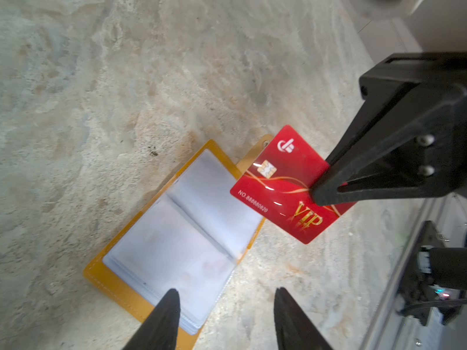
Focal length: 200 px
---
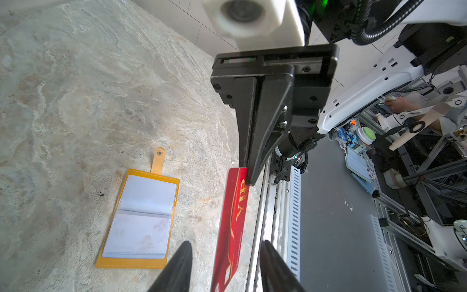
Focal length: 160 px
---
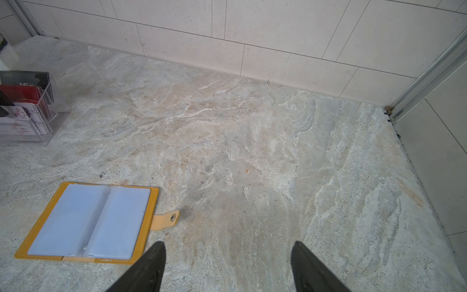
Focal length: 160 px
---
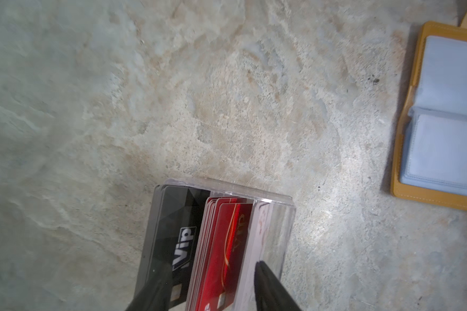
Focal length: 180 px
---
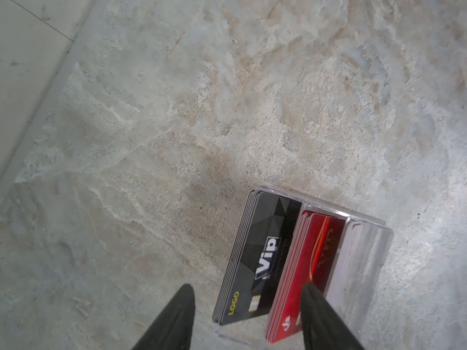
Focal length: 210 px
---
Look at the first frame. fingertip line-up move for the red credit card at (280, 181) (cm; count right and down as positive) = (+4, -3)
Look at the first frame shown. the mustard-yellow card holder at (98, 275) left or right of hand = left
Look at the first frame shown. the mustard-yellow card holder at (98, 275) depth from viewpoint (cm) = 15
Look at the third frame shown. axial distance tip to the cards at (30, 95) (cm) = 26
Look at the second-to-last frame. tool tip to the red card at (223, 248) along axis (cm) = 3
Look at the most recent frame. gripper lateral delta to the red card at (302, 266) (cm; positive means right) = +4
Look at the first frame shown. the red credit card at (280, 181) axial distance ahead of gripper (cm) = 6
